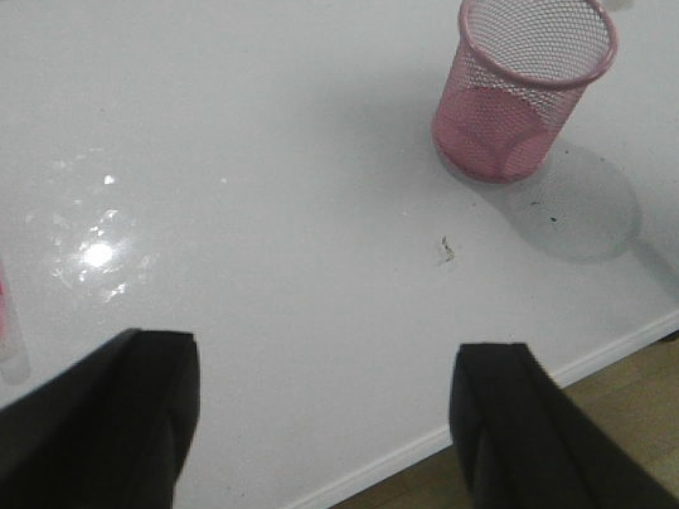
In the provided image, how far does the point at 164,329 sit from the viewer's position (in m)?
0.367

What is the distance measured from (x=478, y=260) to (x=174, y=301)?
188 mm

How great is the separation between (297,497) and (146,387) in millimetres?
249

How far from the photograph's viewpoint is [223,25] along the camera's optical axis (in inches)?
18.39

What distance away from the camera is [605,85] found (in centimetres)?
46.2

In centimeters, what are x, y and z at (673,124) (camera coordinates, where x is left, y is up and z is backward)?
(-24.1, 9.4, -44.9)

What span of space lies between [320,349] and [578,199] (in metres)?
0.202

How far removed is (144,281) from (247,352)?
0.253ft

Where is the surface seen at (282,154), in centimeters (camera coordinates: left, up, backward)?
(3.9, 6.8, -41.8)

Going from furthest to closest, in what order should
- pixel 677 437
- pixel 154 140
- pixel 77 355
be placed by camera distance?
pixel 677 437, pixel 154 140, pixel 77 355

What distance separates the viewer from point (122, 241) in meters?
0.382

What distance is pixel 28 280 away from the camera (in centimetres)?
36.7

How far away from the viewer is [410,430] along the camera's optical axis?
341 millimetres

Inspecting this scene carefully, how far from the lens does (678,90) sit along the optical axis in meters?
0.463

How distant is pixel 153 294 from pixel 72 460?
296 millimetres

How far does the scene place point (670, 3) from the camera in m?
0.506

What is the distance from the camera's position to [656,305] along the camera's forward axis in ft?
1.258

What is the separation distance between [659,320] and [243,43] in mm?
341

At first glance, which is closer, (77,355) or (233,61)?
(77,355)

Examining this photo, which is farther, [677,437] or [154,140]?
[677,437]

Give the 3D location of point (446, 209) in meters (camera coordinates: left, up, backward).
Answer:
(-0.070, 0.029, -0.405)

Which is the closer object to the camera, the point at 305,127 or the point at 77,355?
the point at 77,355

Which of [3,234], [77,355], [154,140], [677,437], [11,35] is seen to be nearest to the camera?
[77,355]
